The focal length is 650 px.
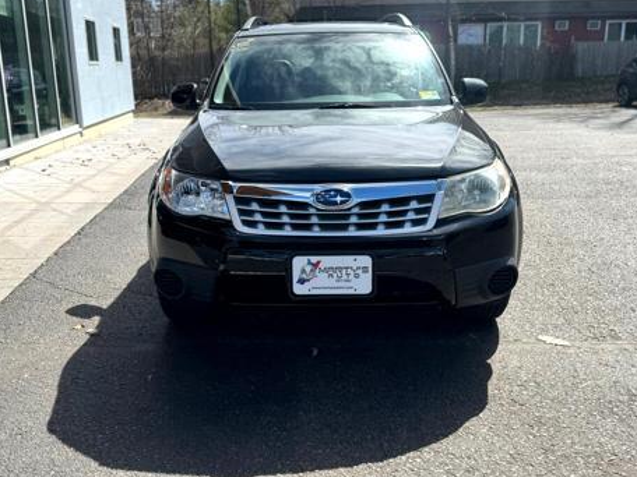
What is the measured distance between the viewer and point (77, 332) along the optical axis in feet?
12.4

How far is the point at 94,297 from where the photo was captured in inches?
170

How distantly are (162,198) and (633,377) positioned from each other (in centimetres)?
243

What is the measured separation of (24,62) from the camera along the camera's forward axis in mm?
10110

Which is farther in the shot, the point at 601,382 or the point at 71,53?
the point at 71,53

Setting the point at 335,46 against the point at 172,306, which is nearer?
the point at 172,306

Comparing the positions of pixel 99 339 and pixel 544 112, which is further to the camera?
pixel 544 112

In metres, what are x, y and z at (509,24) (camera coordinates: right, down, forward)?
(8.24, -9.27, 28.03)

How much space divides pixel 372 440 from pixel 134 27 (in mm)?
30621

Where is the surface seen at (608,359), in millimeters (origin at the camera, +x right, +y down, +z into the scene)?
(1480, 615, 3389)

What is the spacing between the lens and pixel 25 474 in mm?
2488

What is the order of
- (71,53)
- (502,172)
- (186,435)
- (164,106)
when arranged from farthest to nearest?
(164,106), (71,53), (502,172), (186,435)

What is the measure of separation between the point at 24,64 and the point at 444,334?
8977mm

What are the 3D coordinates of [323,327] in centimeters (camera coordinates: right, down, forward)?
(3, 51, 376)

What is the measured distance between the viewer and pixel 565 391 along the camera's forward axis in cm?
309

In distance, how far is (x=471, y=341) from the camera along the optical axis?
3608mm

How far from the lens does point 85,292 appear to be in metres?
4.43

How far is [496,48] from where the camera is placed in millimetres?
26007

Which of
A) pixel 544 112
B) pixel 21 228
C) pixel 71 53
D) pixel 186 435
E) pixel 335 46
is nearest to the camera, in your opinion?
pixel 186 435

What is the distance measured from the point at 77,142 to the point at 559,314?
10645 mm

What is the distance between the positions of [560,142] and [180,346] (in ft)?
32.3

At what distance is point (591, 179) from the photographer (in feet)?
26.8

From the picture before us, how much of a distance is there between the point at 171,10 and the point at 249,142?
33.3m
